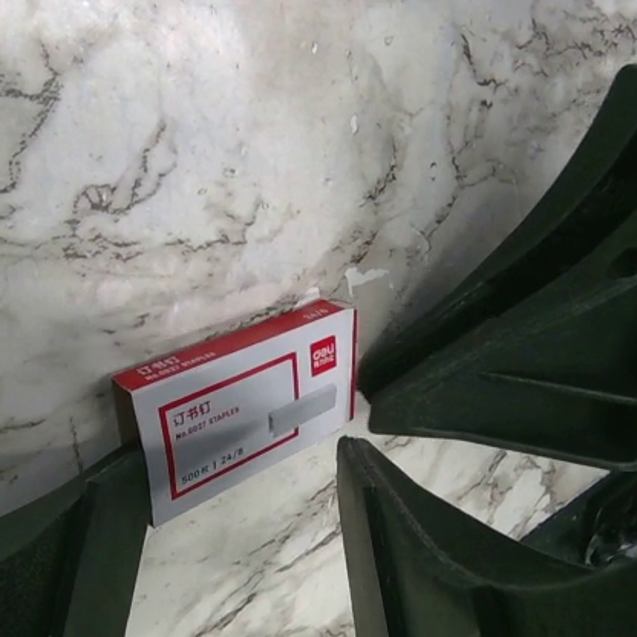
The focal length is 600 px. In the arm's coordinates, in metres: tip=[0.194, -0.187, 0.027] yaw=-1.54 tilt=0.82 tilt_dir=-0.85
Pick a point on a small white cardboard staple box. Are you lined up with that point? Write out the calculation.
Small white cardboard staple box: pixel (230, 405)
Spot straight below the gripper: (226, 439)
Offset right in the image ~ 0.001 m
Offset up in the image ~ 0.009 m
Image right, in the arm's axes = (cos(yaw), sin(yaw)) = (cos(-1.54), sin(-1.54)) = (0.031, -1.000)
Image up, in the arm's axes = (-sin(yaw), cos(yaw)) = (1.000, 0.031)
Move = offset right * image right + offset up * image up = 0.001 * (0.031, -1.000) + 0.009 * (1.000, 0.031) = (0.009, -0.001) m
New position = tip + move = (0.194, -0.187) + (0.009, -0.001) = (0.203, -0.188) m
Distance to move = sqrt(0.009**2 + (-0.001)**2) = 0.009 m
Lined up (within 0.02 m)? 0.009 < 0.02, so yes
